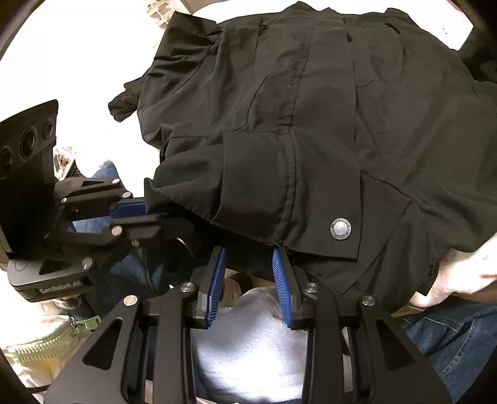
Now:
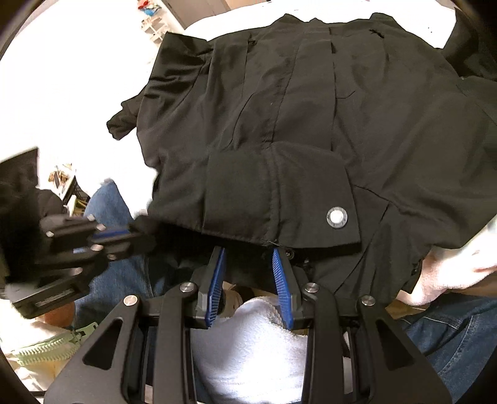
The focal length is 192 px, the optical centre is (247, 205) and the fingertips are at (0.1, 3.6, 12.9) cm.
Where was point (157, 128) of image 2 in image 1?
[160, 105]
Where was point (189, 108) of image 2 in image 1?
[196, 87]
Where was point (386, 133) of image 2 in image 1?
[406, 127]
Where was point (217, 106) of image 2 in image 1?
[225, 86]
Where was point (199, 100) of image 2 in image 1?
[206, 80]
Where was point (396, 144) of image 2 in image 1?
[417, 139]
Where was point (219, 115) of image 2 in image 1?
[226, 94]
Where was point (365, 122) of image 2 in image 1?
[385, 113]
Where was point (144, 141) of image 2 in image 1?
[145, 118]
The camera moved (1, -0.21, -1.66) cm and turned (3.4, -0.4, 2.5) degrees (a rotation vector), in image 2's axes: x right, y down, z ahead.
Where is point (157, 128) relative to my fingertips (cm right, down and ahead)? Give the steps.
Match in image 1: (160, 105)
Lens distortion: too large to triangulate
Depth ≈ 27.1 cm
Right of the camera ≈ -14.8 cm
Down from the camera ≈ -12.5 cm
From the fingertips = (right, down, depth) - fingertips = (-14.8, -12.5, 27.1) - (0.1, 3.6, 12.9) = (-14.9, -16.1, 14.2) cm
If I closed now, would that point be between the fingertips? no
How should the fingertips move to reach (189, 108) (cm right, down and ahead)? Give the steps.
Match in image 1: (196, 87)
Lens distortion: too large to triangulate
Depth ≈ 26.9 cm
Right of the camera ≈ -9.2 cm
Down from the camera ≈ -15.4 cm
From the fingertips = (right, down, depth) - fingertips = (-9.2, -15.4, 26.9) - (0.1, 3.6, 12.9) = (-9.3, -19.0, 14.0) cm
If I closed now, would that point be between the fingertips? no
